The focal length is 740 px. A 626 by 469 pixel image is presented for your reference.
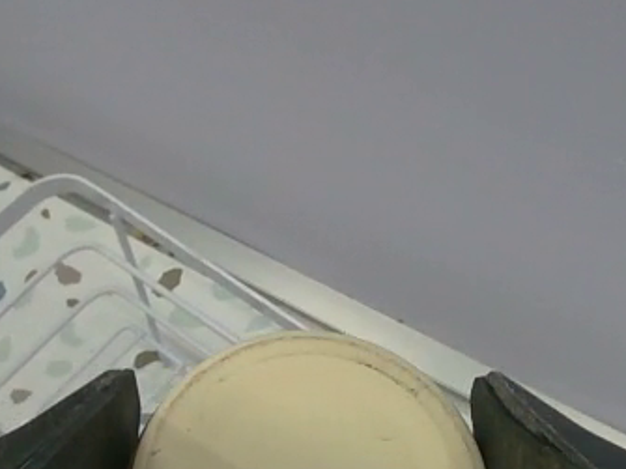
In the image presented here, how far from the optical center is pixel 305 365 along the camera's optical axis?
0.137m

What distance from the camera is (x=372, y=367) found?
0.138 m

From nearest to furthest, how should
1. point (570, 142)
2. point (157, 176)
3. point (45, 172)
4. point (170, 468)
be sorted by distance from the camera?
point (170, 468) → point (570, 142) → point (157, 176) → point (45, 172)

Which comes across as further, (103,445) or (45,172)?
(45,172)

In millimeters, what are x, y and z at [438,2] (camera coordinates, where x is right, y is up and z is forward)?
(37, 68, 224)

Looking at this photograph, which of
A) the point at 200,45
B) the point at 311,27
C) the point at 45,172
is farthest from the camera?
the point at 45,172

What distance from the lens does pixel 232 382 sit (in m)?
0.133

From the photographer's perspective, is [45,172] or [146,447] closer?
[146,447]

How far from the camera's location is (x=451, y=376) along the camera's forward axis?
355 mm

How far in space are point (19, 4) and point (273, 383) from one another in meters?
0.324

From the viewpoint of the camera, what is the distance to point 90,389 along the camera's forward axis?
133 millimetres

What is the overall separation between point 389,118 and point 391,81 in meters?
0.019

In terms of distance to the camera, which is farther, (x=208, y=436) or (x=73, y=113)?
(x=73, y=113)

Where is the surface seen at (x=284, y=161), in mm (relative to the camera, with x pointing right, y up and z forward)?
(-13, 33, 347)

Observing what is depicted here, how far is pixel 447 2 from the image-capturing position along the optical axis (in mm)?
222

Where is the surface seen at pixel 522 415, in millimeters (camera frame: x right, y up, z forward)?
(34, -30, 118)

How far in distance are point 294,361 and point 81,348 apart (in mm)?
281

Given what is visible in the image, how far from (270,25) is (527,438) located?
0.673ft

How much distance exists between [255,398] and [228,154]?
0.252 m

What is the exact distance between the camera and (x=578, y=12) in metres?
0.198

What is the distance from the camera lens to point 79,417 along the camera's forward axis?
0.116m

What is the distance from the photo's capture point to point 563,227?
26.7 centimetres

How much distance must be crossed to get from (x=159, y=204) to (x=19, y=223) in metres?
0.088
